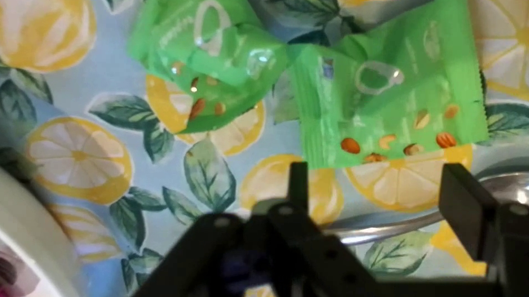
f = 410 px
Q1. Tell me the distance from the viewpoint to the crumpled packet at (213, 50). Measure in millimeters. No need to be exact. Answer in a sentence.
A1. The image puts the crumpled packet at (213, 50) at a depth of 191 millimeters.

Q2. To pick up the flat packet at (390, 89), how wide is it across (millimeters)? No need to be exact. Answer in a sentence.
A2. From the image, the width of the flat packet at (390, 89) is estimated at 90 millimeters.

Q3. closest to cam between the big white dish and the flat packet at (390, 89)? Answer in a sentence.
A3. From the camera's viewpoint, the closer of the big white dish and the flat packet at (390, 89) is the flat packet.

